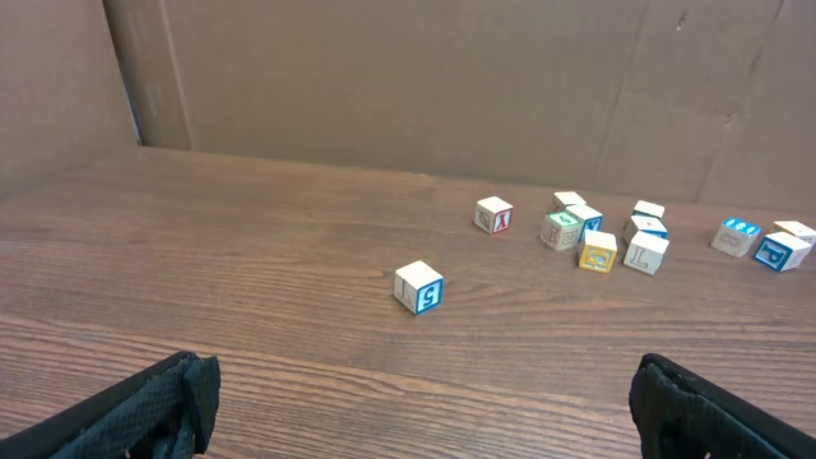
Cutting a strip off one side of this photo to lose the green-faced cube at (562, 227) but keep the white-sided cube at (417, 281), which side should I cut, left or right?
right
Assuming the lens faces south, is the green-faced cube at (562, 227) east or west of the white-sided cube at (417, 281)?
west
